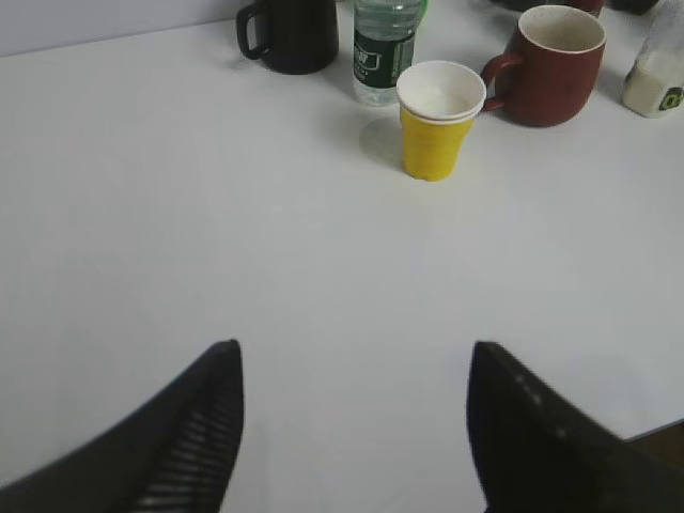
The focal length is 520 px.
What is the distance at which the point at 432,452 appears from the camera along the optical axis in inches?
12.72

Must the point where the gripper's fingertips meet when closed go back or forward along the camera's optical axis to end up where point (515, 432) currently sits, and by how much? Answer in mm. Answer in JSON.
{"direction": "back", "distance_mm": 29}

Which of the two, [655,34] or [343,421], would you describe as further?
[655,34]

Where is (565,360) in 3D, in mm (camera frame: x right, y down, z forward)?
(152, 83, 360)

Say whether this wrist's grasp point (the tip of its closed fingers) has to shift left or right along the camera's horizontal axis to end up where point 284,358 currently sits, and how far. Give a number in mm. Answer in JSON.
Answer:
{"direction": "left", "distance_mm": 42}

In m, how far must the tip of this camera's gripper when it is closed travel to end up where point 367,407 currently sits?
0.232

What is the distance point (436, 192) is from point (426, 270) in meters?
0.085

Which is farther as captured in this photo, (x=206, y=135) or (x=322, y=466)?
(x=206, y=135)

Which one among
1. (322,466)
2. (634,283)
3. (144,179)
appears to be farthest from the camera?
(144,179)

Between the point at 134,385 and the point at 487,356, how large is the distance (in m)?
0.302

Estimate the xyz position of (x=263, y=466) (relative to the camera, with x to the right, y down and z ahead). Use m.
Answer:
(-0.047, 0.137, 0.317)

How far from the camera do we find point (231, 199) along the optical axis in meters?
0.452

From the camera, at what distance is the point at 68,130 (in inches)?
19.91

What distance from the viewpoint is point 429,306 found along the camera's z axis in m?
0.386

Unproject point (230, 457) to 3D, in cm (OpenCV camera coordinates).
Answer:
(-2.3, 4.6, 11.0)

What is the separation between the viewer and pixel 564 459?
7.4 cm

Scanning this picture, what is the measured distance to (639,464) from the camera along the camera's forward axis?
0.072 meters

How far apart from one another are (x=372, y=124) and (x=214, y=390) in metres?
0.443

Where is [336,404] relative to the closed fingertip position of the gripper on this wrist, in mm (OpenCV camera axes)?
(-7, 72, 221)

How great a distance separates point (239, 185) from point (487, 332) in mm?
241

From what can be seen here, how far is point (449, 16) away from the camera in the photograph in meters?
0.644

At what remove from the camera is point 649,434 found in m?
0.329

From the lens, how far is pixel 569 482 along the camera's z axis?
0.070 meters

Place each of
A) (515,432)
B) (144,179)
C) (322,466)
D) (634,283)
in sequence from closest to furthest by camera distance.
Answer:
(515,432)
(322,466)
(634,283)
(144,179)

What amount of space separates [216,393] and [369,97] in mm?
459

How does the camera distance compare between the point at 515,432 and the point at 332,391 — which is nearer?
the point at 515,432

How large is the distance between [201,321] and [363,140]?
23.0 centimetres
